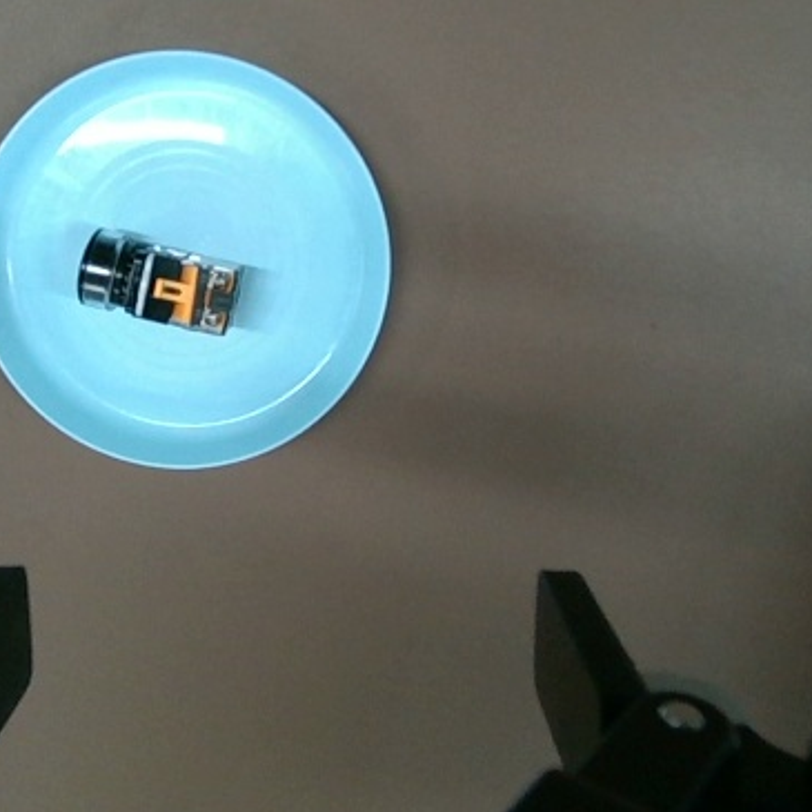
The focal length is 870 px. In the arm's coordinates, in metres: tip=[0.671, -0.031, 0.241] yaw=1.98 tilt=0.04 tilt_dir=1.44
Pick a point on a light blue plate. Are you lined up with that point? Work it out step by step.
Light blue plate: at (192, 150)
Where the gripper would land: (296, 370)
Gap right in the picture ~ -0.044 m
Gap up in the picture ~ 0.102 m
Picture right, in the arm's axes = (cos(yaw), sin(yaw)) = (cos(1.98), sin(1.98)) = (-0.398, 0.917)
Picture up, in the arm's axes = (-sin(yaw), cos(yaw)) = (-0.917, -0.398)
Move = gap right * picture right + gap up * picture up = -0.044 * (-0.398, 0.917) + 0.102 * (-0.917, -0.398) = (-0.076, -0.081) m
Target = tip + move = (0.671, -0.031) + (-0.076, -0.081) = (0.595, -0.112) m
Distance to move = sqrt((-0.076)**2 + (-0.081)**2) = 0.111 m
Lined up (within 0.02 m)? 0.111 >= 0.02, so no
